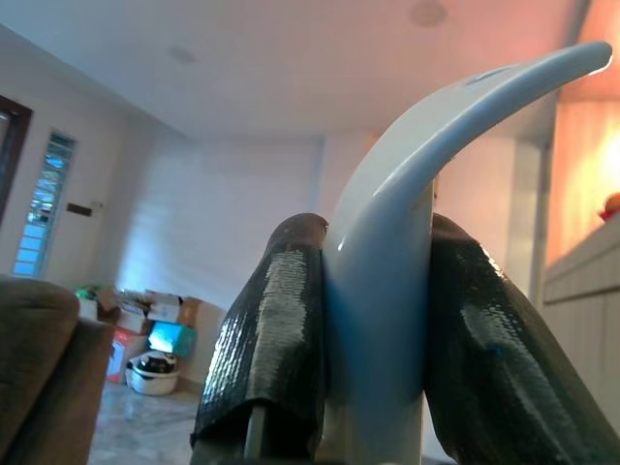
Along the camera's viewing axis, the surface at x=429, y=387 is 69mm out.
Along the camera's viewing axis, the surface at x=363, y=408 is 75mm out.
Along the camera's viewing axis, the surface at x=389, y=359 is 71mm out.
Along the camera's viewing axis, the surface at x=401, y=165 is 62mm out.
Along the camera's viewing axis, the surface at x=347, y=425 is 77mm out.
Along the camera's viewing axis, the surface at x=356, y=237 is 65mm out.
